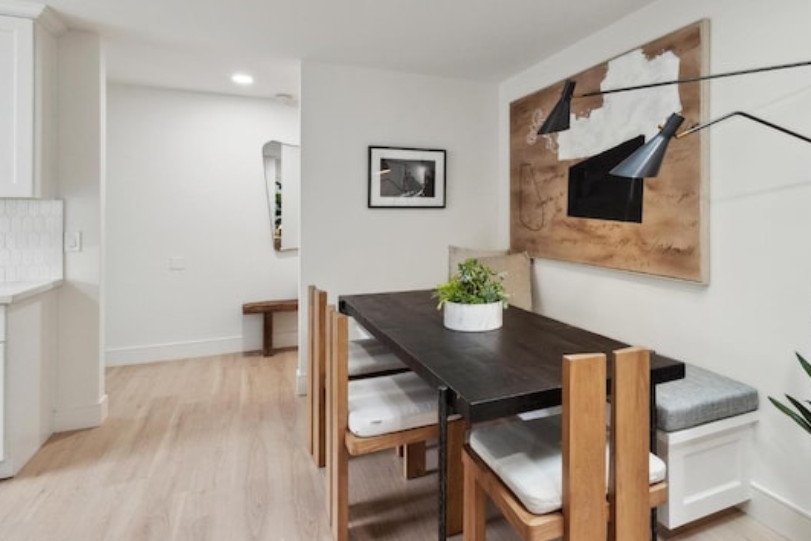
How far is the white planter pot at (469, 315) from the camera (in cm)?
210.2
